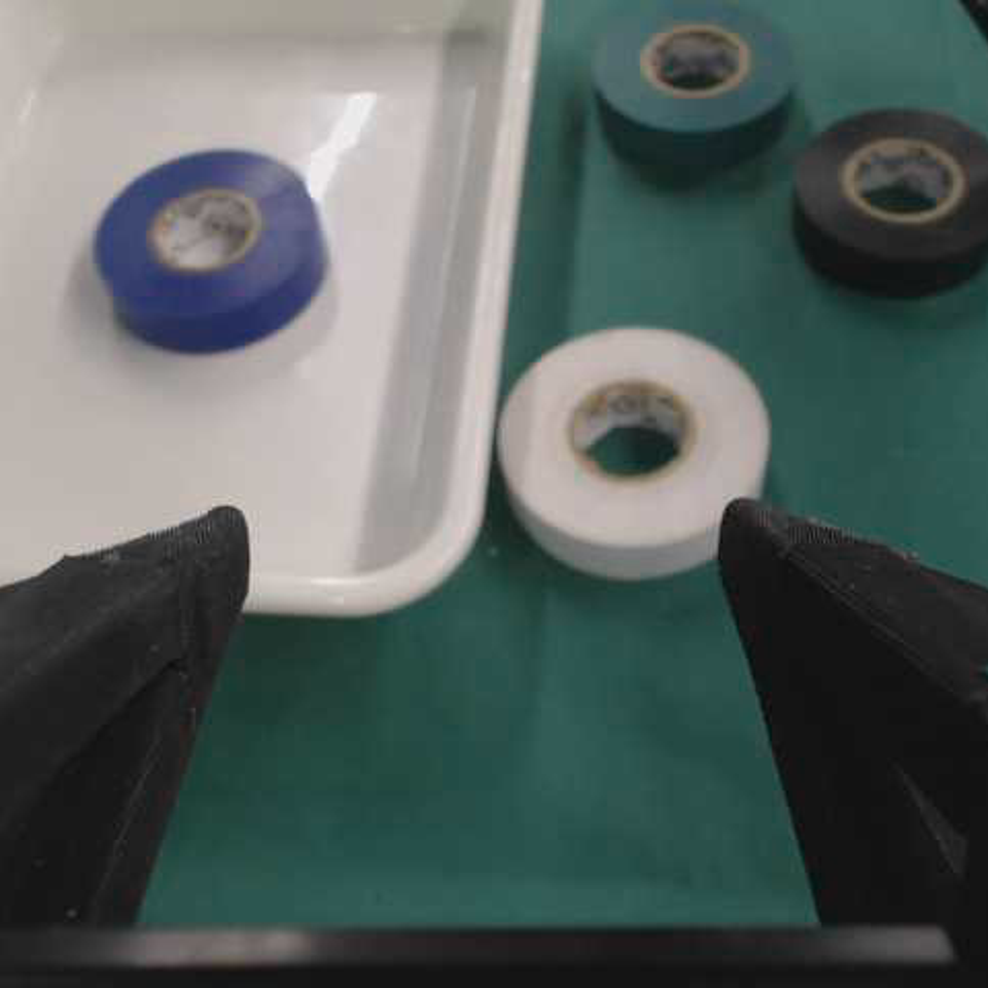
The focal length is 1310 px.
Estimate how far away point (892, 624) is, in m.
0.115
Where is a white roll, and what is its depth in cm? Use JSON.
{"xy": [647, 525], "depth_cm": 35.3}
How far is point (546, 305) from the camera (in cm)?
42.4
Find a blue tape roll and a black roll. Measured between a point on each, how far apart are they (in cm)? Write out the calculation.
Blue tape roll: pixel (213, 258), depth ≈ 43.6 cm
Black roll: pixel (902, 190), depth ≈ 43.0 cm
Offset across the image ≈ 22.8 cm
Depth offset = 43.6 − 43.0 = 0.6 cm
Total distance = √(offset across the image² + depth offset²) = √(22.8² + 0.6²) = 22.8 cm
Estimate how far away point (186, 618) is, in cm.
14.1
